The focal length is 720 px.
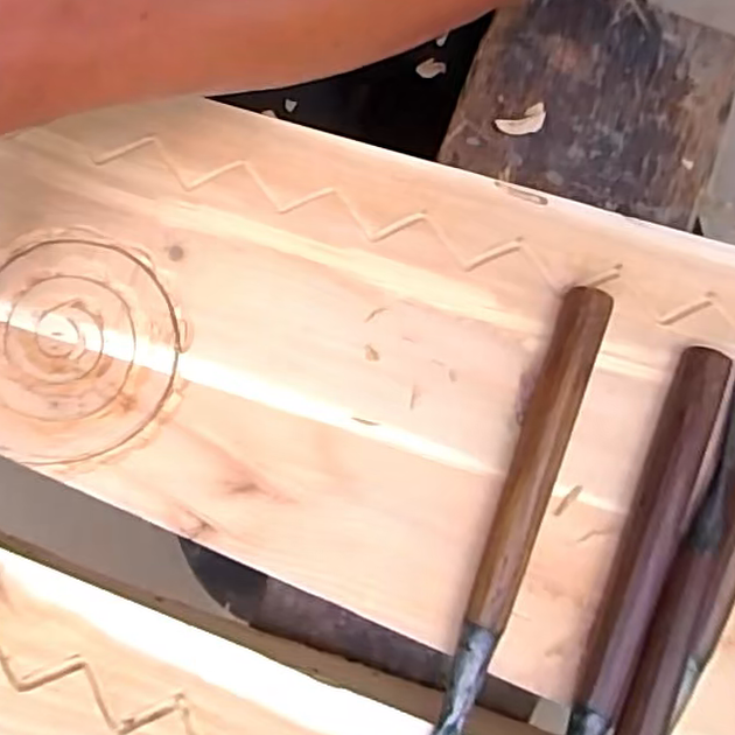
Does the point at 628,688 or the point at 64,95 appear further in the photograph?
the point at 628,688

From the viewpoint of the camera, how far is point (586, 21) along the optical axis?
0.430m

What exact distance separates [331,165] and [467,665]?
8.51 inches

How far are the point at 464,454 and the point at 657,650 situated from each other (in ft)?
0.331

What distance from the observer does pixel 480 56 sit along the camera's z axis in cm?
42.1

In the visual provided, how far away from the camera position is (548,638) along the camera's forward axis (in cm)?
33.6

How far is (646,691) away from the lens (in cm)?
32.3

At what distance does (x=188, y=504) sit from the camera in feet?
1.016

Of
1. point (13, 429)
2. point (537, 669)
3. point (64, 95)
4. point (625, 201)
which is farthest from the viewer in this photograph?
point (625, 201)

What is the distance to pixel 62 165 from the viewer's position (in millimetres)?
307

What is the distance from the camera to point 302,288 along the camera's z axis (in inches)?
12.72

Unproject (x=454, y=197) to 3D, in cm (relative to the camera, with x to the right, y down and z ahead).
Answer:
(3.8, -8.2, 34.2)

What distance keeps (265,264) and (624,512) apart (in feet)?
0.612

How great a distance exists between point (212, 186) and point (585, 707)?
26.4 centimetres

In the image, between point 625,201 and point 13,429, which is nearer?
point 13,429

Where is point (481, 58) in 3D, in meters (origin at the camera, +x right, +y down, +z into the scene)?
(0.065, -0.185, 0.421)

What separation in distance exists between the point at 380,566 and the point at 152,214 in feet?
0.599

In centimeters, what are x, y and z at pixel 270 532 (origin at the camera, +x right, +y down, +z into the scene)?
(-4.4, 6.7, 31.4)

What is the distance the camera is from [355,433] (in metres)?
0.327

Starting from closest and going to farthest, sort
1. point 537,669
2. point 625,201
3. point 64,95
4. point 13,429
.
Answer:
point 64,95 → point 13,429 → point 537,669 → point 625,201

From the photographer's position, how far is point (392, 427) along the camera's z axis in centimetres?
33.0

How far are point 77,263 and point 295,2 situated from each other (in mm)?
153
